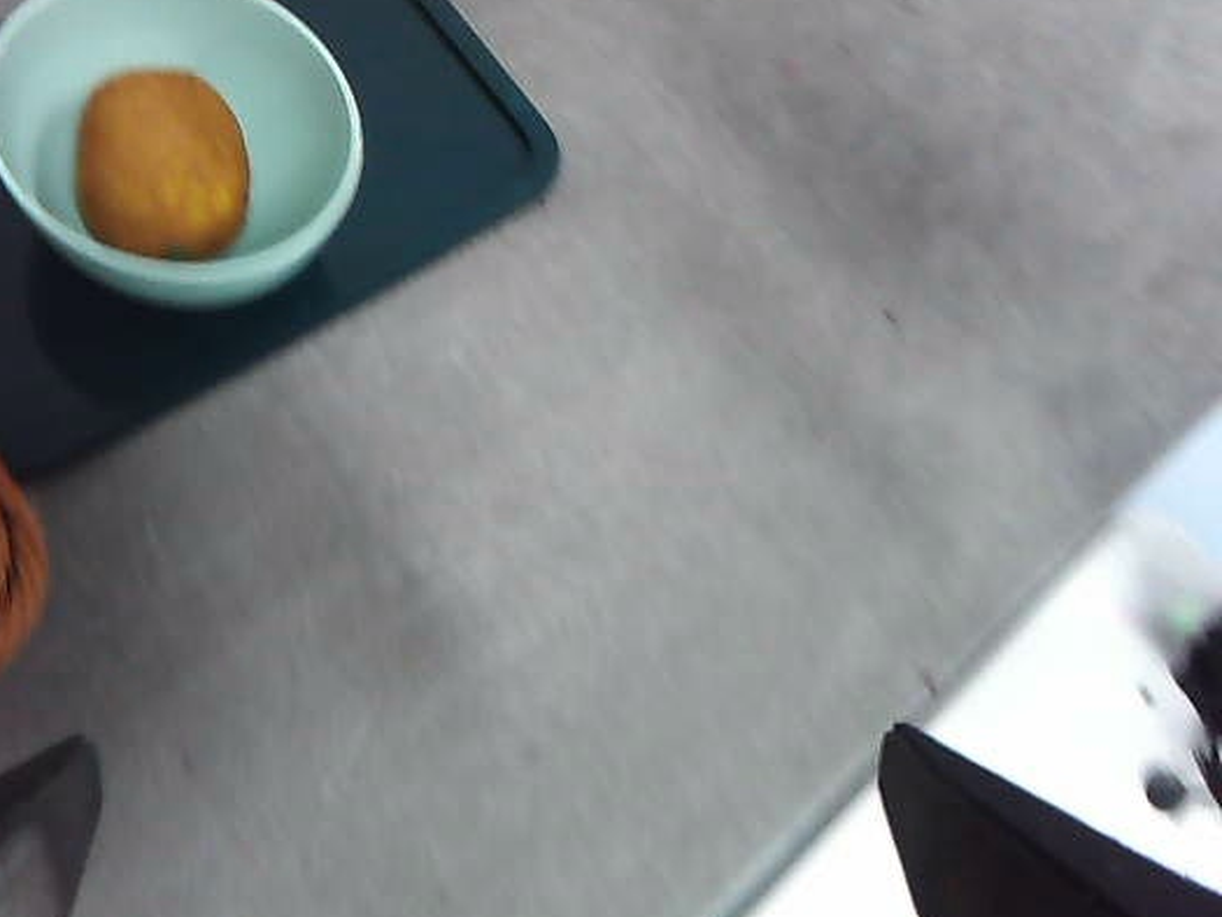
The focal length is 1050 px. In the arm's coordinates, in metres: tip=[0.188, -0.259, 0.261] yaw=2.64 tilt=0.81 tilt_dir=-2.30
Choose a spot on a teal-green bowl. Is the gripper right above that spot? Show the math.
Teal-green bowl: pixel (287, 91)
Spot straight below the gripper: (326, 904)
Gap right in the picture ≈ -0.036 m
Gap up in the picture ≈ 0.278 m
Picture right, in the arm's axes = (cos(yaw), sin(yaw)) = (cos(2.64), sin(2.64)) = (-0.877, 0.481)
Picture up, in the arm's axes = (-sin(yaw), cos(yaw)) = (-0.481, -0.877)
Move = gap right × picture right + gap up × picture up = -0.036 × (-0.877, 0.481) + 0.278 × (-0.481, -0.877) = (-0.102, -0.261) m
New position = tip + move = (0.188, -0.259) + (-0.102, -0.261) = (0.086, -0.520) m
Length of the move = √((-0.102)² + (-0.261)²) = 0.280 m
Lined up (within 0.02 m)? 0.280 ≥ 0.02, so no
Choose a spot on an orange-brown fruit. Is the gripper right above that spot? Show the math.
Orange-brown fruit: pixel (166, 159)
Spot straight below the gripper: (326, 904)
Gap right in the picture ≈ -0.073 m
Gap up in the picture ≈ 0.229 m
Picture right, in the arm's axes = (cos(yaw), sin(yaw)) = (cos(2.64), sin(2.64)) = (-0.877, 0.481)
Picture up, in the arm's axes = (-sin(yaw), cos(yaw)) = (-0.481, -0.877)
Move = gap right × picture right + gap up × picture up = -0.073 × (-0.877, 0.481) + 0.229 × (-0.481, -0.877) = (-0.046, -0.236) m
New position = tip + move = (0.188, -0.259) + (-0.046, -0.236) = (0.142, -0.495) m
Length of the move = √((-0.046)² + (-0.236)²) = 0.240 m
Lined up (within 0.02 m)? 0.240 ≥ 0.02, so no
